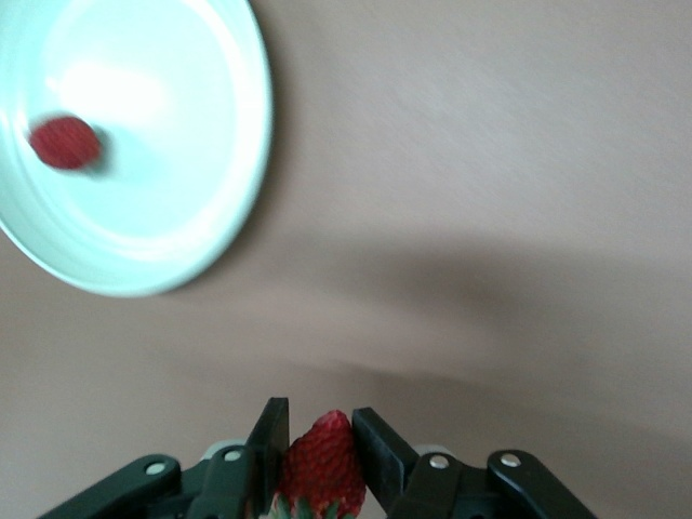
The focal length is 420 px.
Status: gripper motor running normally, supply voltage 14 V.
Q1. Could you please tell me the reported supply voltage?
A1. The reported supply voltage is 14 V.

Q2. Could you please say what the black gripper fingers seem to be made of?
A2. The black gripper fingers seem to be made of plastic, with metal screws.

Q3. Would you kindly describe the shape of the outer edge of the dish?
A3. The dish's outer edge appears round, though part of it is out of view.

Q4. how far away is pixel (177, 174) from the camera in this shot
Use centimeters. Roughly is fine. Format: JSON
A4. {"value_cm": 23}

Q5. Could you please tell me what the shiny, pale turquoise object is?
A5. A plate or shallow dish.

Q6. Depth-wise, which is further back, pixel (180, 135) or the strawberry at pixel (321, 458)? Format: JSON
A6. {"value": "pixel (180, 135)"}

